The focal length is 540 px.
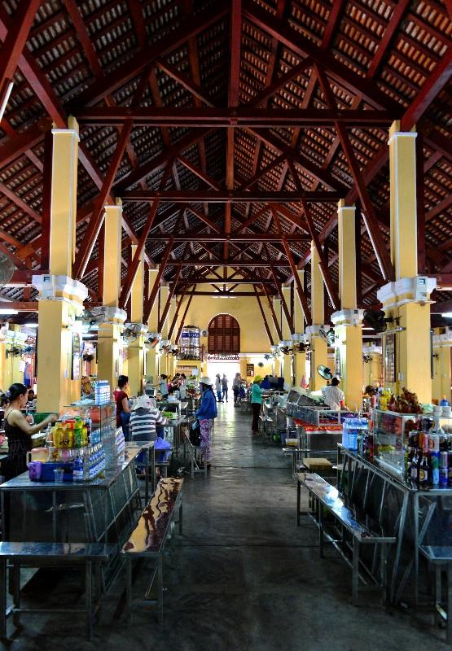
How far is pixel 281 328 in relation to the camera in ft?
93.6

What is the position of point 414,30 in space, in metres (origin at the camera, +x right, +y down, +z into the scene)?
(2.87, -4.49, 8.18)

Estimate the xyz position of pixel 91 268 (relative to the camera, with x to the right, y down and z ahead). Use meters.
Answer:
(-4.27, -1.80, 17.11)

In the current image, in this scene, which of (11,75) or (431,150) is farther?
(431,150)

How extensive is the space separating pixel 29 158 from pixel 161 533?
9262 millimetres

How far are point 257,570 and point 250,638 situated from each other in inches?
48.4

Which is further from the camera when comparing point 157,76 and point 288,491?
point 157,76

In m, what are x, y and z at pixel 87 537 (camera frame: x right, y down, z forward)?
(-1.18, 1.82, 4.60)

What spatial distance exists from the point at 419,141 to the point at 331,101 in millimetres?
1728

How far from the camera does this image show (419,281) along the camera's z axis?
28.5 ft

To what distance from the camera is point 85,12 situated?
8.59 m

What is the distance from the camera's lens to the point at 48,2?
7.91 metres

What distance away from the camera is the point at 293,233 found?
19672 mm

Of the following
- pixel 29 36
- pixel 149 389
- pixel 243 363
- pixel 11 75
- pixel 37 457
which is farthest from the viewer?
pixel 243 363

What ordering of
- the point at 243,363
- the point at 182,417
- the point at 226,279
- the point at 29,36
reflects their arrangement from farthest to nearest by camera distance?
the point at 243,363 > the point at 226,279 > the point at 182,417 > the point at 29,36

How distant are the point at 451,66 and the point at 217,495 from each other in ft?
23.0

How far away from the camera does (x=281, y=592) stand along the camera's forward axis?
448cm

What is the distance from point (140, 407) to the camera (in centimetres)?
798

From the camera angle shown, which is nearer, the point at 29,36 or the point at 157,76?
the point at 29,36

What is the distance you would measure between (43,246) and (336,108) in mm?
5838

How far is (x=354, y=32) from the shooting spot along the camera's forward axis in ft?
30.3

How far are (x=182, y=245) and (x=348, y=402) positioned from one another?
52.4 feet

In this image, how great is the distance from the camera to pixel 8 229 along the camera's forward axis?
1403 cm
